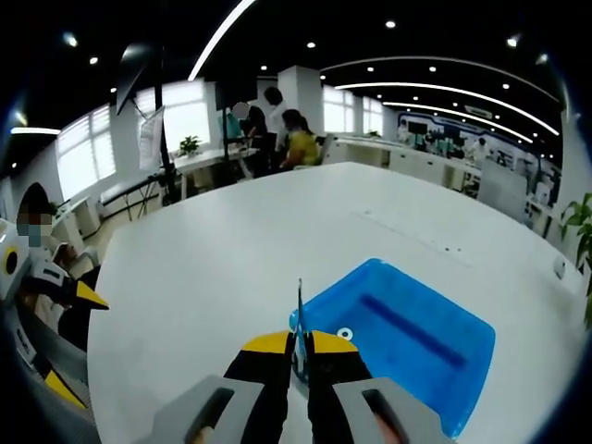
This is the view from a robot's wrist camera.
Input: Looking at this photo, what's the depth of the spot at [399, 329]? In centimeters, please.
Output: roughly 17.4 centimeters
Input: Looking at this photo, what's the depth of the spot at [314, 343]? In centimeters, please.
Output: roughly 8.5 centimeters
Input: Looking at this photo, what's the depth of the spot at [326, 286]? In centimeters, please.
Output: roughly 24.5 centimeters
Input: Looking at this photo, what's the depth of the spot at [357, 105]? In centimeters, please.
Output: roughly 451.0 centimeters
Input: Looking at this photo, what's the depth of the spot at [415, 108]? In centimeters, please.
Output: roughly 410.1 centimeters
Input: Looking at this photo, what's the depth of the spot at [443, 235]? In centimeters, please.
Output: roughly 33.9 centimeters
